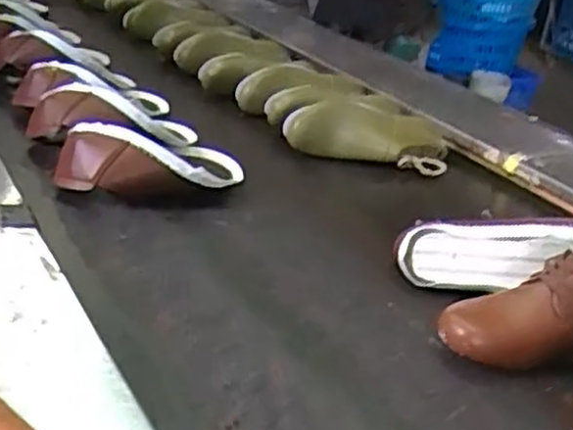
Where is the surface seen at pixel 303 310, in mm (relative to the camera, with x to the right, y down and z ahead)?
(15, 90, 703)

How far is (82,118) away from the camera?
2.911 ft

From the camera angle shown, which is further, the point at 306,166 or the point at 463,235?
the point at 306,166

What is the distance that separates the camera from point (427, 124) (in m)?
1.04

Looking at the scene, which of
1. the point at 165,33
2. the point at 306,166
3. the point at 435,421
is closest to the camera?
the point at 435,421

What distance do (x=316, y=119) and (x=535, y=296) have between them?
0.44 meters

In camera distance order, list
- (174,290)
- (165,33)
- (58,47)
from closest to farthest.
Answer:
(174,290), (58,47), (165,33)

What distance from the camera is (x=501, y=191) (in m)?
1.05

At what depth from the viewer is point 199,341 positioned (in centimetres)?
63.5

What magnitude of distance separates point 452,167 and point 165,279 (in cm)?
48.1

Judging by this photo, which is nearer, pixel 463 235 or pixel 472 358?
pixel 472 358

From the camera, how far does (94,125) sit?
852 mm

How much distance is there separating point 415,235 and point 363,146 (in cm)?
31.6

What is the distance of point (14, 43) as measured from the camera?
3.852 feet

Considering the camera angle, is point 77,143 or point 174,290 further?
point 77,143

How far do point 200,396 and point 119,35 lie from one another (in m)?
1.12

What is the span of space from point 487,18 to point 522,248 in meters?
1.60

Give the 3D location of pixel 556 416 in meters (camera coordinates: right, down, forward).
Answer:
(0.218, 0.163, 0.607)

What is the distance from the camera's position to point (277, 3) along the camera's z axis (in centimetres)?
180.6

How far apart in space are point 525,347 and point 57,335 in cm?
38.5

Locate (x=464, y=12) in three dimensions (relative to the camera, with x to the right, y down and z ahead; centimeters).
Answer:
(49.5, -56.4, 208.9)

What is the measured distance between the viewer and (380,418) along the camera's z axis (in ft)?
1.86

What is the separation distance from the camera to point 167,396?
1.906 ft
